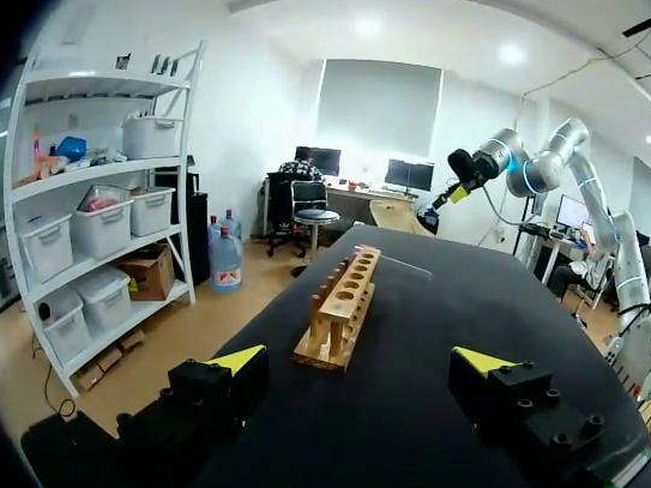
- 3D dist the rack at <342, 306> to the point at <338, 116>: 309 cm.
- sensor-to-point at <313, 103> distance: 294 cm.
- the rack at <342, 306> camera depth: 27 cm.
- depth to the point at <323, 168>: 284 cm.
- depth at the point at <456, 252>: 80 cm.
